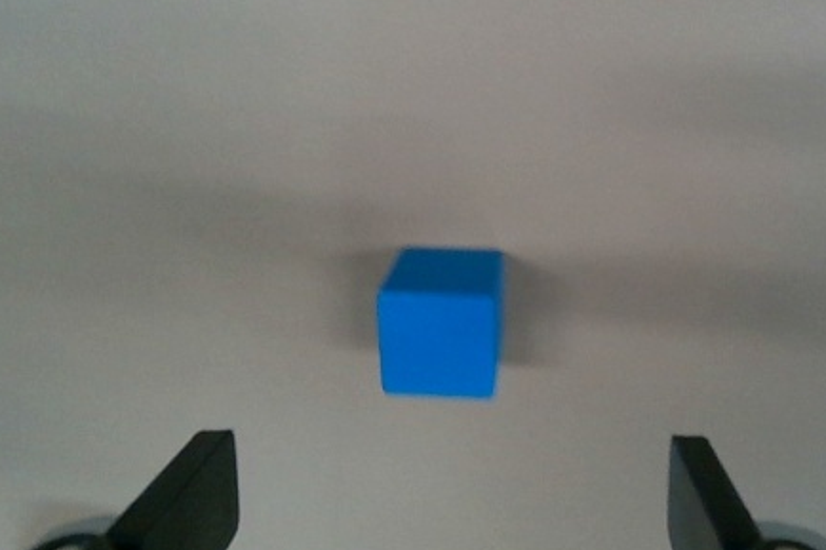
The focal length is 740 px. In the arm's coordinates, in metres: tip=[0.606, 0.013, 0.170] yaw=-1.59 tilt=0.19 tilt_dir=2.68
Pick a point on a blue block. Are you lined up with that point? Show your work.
Blue block: at (442, 322)
Spot straight below the gripper: (513, 204)
Gap right in the picture ≈ -0.027 m
Gap up in the picture ≈ -0.036 m
Picture right, in the arm's axes = (cos(yaw), sin(yaw)) = (cos(-1.59), sin(-1.59)) = (-0.019, -1.000)
Picture up, in the arm's axes = (-sin(yaw), cos(yaw)) = (1.000, -0.019)
Move = gap right · picture right + gap up · picture up = -0.027 · (-0.019, -1.000) + (-0.036) · (1.000, -0.019) = (-0.035, 0.028) m
Goal = tip + move = (0.606, 0.013) + (-0.035, 0.028) = (0.571, 0.041) m
Length of the move = √((-0.035)² + 0.028²) = 0.045 m
Lined up (within 0.02 m)? 0.045 ≥ 0.02, so no
